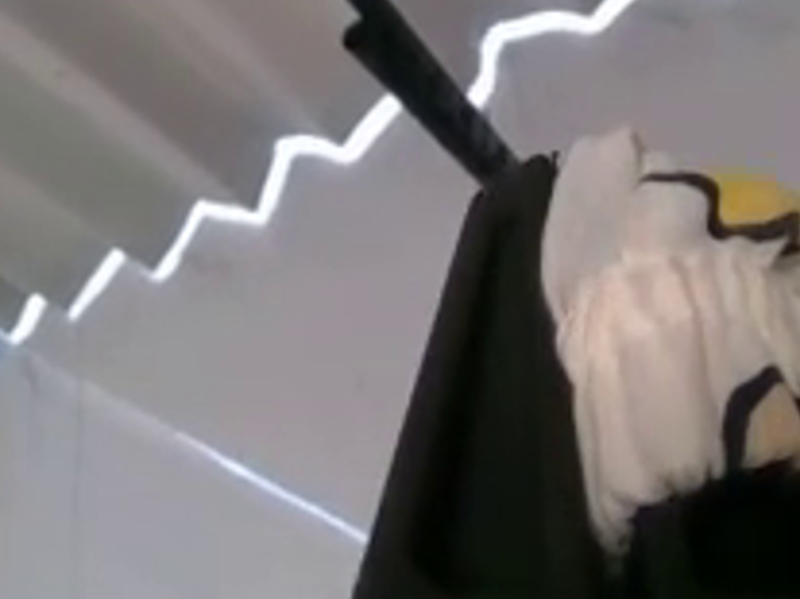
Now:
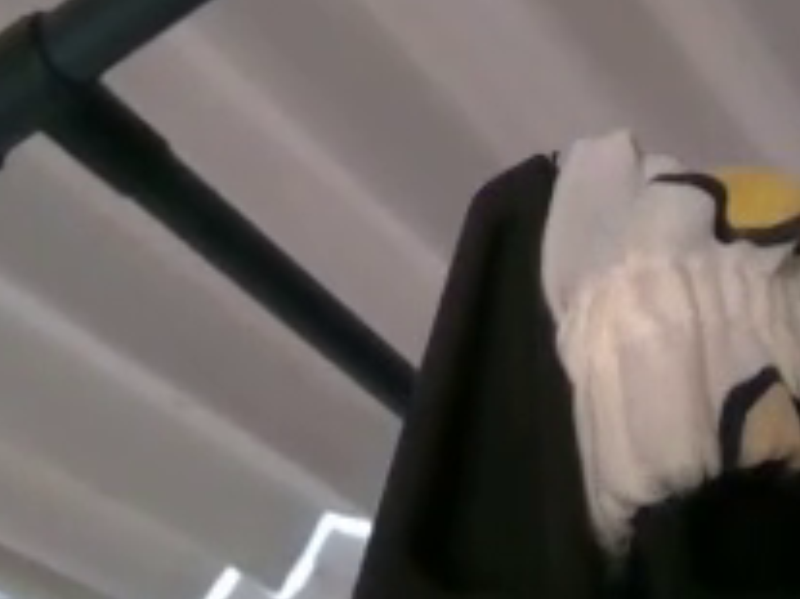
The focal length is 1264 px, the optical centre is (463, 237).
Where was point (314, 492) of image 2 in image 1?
[192, 177]
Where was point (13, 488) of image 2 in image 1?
out of view
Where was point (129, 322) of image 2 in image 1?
out of view
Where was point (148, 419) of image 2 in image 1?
[35, 92]
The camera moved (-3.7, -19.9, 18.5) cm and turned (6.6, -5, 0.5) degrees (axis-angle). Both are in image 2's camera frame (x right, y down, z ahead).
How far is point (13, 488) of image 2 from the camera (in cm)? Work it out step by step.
Match in image 1: out of view, so can't triangulate
Depth by eye ~ 147.4 cm
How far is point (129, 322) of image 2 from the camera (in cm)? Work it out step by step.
Match in image 1: out of view, so can't triangulate
Depth by eye ~ 131.7 cm
